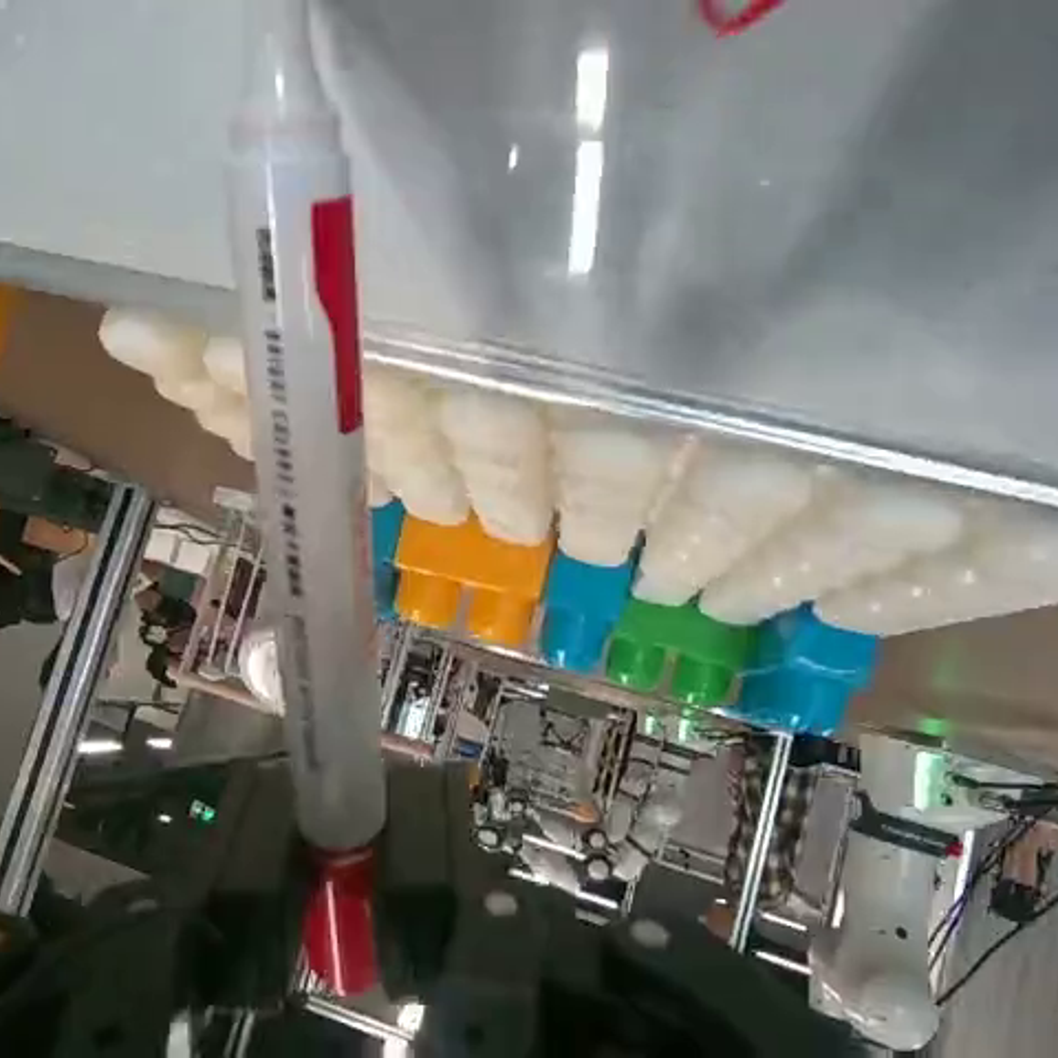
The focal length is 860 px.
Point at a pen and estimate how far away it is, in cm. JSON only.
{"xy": [294, 441], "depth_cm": 9.9}
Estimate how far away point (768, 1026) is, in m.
0.08
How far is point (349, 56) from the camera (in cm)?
10.8
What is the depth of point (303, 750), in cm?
11.9
